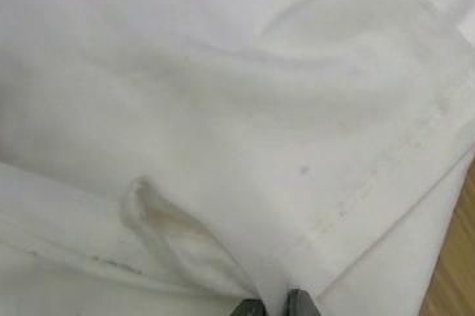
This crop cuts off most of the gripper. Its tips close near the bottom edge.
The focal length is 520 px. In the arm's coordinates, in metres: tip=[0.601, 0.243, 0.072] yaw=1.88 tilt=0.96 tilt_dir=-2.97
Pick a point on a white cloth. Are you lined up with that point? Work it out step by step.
White cloth: pixel (281, 103)
Going straight down, the gripper lands at: (273, 301)
Offset right in the image: about 0.004 m
Offset up in the image: about 0.065 m
Image right, in the arm's axes = (cos(yaw), sin(yaw)) = (cos(1.88), sin(1.88)) = (-0.304, 0.953)
Image up, in the arm's axes = (-sin(yaw), cos(yaw)) = (-0.953, -0.304)
Move = offset right * image right + offset up * image up = 0.004 * (-0.304, 0.953) + 0.065 * (-0.953, -0.304) = (-0.063, -0.016) m
Target = tip + move = (0.601, 0.243) + (-0.063, -0.016) = (0.538, 0.227) m
Length of the move = sqrt((-0.063)^2 + (-0.016)^2) = 0.065 m
Lined up (within 0.02 m)? 0.065 >= 0.02, so no
